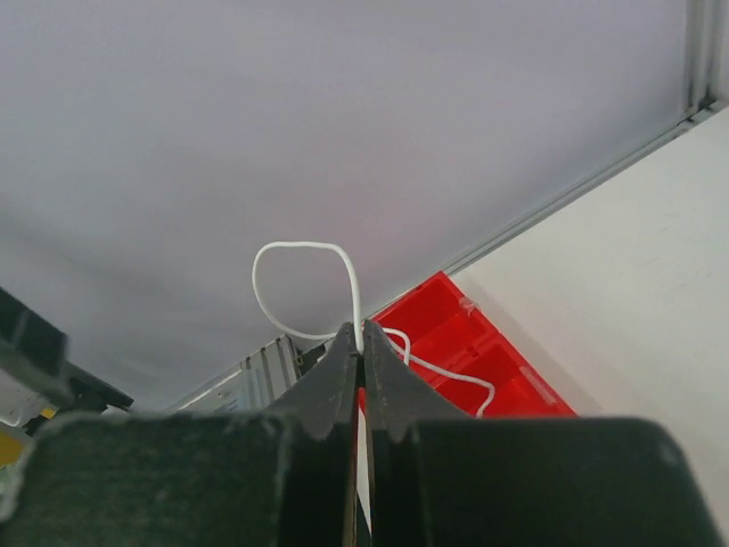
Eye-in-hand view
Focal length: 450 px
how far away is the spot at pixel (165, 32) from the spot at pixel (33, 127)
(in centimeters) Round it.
Approximately 16 cm
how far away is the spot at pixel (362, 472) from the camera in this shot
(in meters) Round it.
Approximately 0.09 m
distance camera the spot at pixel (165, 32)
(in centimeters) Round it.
Approximately 42 cm
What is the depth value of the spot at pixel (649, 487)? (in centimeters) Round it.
Approximately 3 cm
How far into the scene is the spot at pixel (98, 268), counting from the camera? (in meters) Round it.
Approximately 0.54 m
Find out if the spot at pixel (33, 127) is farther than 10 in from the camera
Yes
